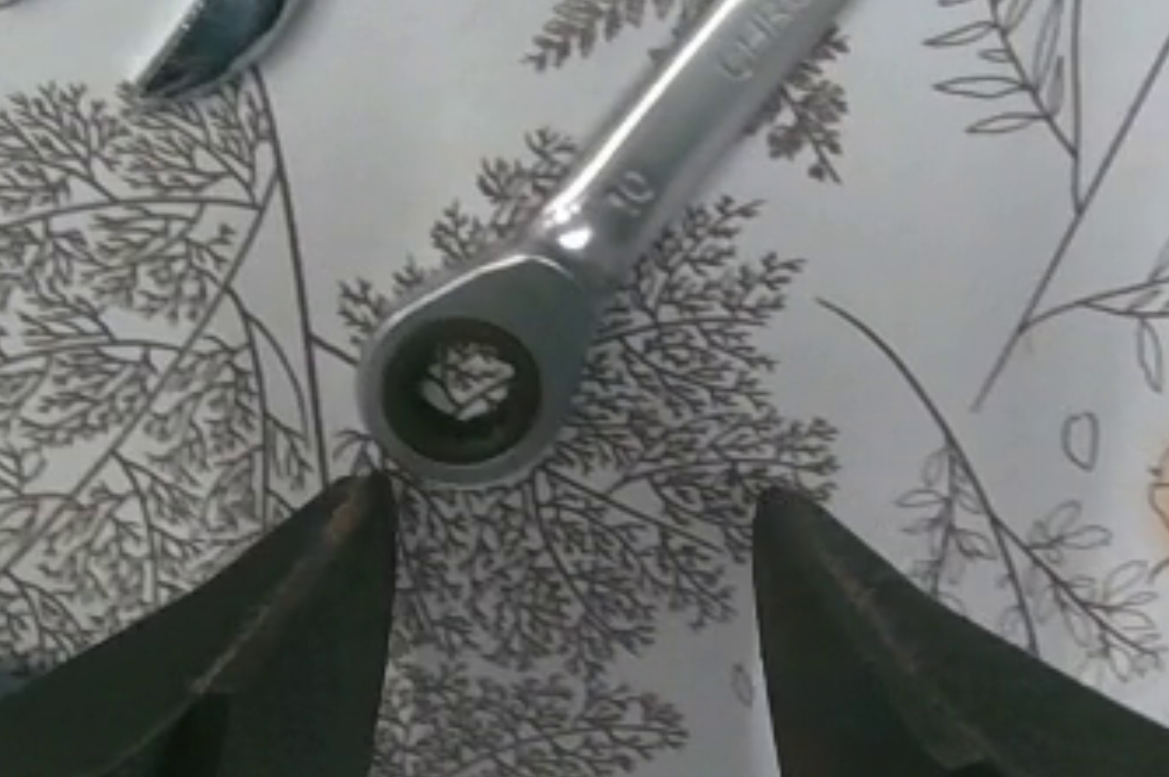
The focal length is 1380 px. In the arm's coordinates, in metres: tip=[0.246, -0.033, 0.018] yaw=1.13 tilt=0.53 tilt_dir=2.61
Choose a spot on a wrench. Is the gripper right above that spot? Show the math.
Wrench: at (523, 302)
Where the gripper would land: (570, 493)
Error right in the picture ≈ -0.005 m
Error up in the picture ≈ 0.023 m
Picture right, in the arm's axes = (cos(yaw), sin(yaw)) = (cos(1.13), sin(1.13)) = (0.427, 0.904)
Picture up, in the arm's axes = (-sin(yaw), cos(yaw)) = (-0.904, 0.427)
Move = error right · picture right + error up · picture up = -0.005 · (0.427, 0.904) + 0.023 · (-0.904, 0.427) = (-0.023, 0.005) m
New position = tip + move = (0.246, -0.033) + (-0.023, 0.005) = (0.223, -0.028) m
Distance to move = √((-0.023)² + 0.005²) = 0.024 m
Lined up (within 0.02 m)? 0.024 ≥ 0.02, so no
